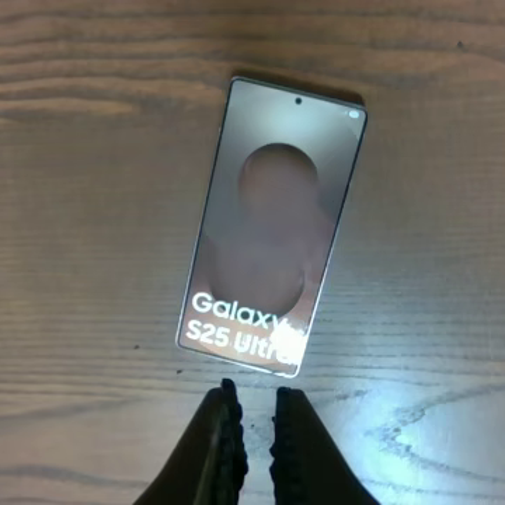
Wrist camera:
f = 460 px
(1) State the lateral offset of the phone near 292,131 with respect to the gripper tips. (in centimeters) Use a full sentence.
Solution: Taken left-right from the claw, the phone near 292,131 is located 1.3 cm to the right.
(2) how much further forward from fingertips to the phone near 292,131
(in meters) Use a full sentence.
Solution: Along the gripper's pointing direction, the phone near 292,131 lies ahead of the fingertips by 0.182 m.
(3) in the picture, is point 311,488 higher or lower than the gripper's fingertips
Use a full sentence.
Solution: Point 311,488 is lower in the picture.
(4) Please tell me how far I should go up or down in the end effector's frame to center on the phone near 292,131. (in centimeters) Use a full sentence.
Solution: The up/down offset of the phone near 292,131 from the tool axis, in the gripper frame, is 2.3 cm up.
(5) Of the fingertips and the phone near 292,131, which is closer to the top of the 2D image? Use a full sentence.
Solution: The phone near 292,131 is closer to the top edge than the fingertips.
